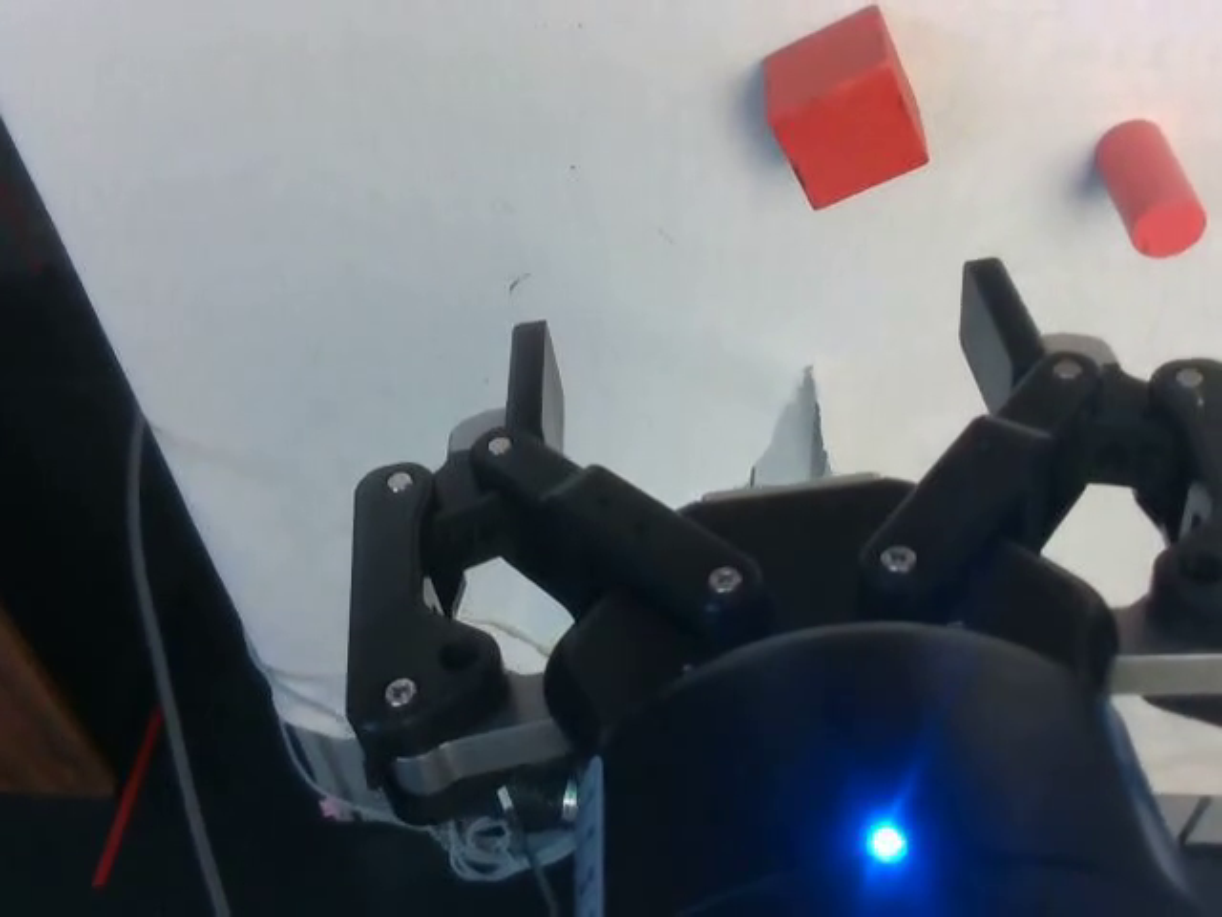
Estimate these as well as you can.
**Find the depth of the cube. [centimeters] Digits only.**
45.2

**What's the cube's width? [centimeters] Digits only.**
5.3

